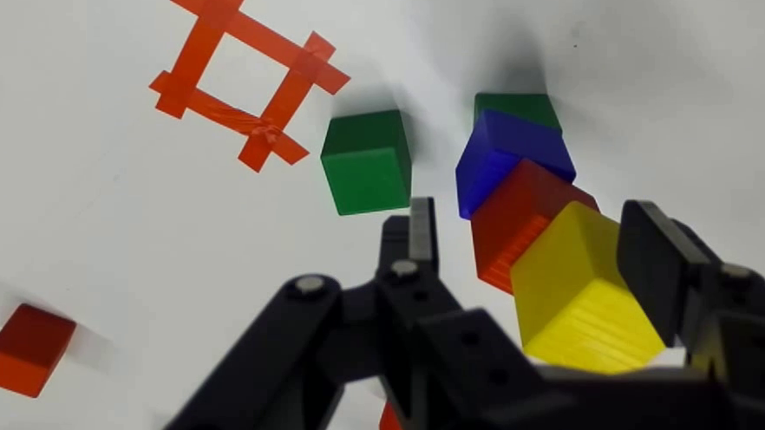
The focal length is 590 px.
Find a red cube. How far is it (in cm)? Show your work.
Position in the image: (533, 193)
Endpoints: (476, 265), (563, 180)
Apparent span = sqrt((563 - 476)^2 + (265 - 180)^2) = 122 px
Real span ≈ 6.1 cm
Distance from the camera = focal length * real span / apparent span = 590 * 6.1 / 122 = 29.5 cm
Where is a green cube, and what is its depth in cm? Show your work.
Position in the image: (363, 157)
Endpoints: (360, 114), (372, 210)
Apparent span = sqrt((372 - 360)^2 + (210 - 114)^2) = 97 px
Real span ≈ 6.6 cm
Distance from the camera = focal length * real span / apparent span = 590 * 6.6 / 97 = 40.1 cm
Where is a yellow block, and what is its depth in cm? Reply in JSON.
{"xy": [587, 330], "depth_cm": 23.3}
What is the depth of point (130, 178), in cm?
44.4
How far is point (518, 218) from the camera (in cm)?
28.1
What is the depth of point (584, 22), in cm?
37.2
